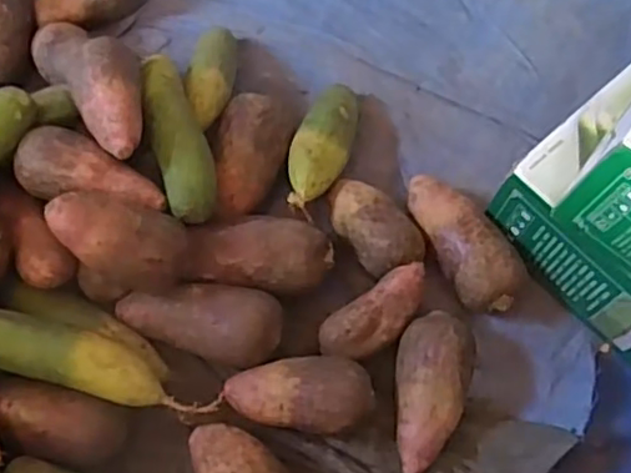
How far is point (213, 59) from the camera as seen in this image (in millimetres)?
822

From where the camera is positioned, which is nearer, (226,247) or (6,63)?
(226,247)

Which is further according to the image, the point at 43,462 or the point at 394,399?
the point at 394,399

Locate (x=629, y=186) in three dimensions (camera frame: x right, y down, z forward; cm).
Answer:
(24.9, -4.0, 59.2)

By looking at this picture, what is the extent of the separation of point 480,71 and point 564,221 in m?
0.291

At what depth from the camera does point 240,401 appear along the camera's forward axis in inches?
27.62

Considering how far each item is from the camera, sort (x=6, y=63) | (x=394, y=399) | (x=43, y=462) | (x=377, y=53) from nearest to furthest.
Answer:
1. (x=43, y=462)
2. (x=394, y=399)
3. (x=6, y=63)
4. (x=377, y=53)

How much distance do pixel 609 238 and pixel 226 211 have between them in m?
0.365

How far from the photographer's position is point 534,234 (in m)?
0.753

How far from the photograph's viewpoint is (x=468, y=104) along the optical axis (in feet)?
2.907

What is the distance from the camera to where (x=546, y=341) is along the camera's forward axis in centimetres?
78.2

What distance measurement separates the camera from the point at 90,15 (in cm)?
89.2

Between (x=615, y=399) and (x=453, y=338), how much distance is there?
0.184 meters

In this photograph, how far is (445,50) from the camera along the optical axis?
0.925 m

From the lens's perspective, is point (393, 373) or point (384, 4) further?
point (384, 4)

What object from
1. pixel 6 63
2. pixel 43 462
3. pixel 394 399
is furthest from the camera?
pixel 6 63

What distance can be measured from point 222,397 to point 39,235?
9.47 inches

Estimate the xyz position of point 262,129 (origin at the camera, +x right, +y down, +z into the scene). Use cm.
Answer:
(-5.7, -11.6, 79.0)

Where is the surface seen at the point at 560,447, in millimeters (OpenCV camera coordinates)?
(230, 198, 708)

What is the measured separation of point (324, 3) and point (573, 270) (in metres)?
0.467

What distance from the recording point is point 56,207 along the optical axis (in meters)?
0.658

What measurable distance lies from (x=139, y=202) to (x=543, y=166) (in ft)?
1.302

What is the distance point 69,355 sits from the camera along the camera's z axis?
2.134 feet
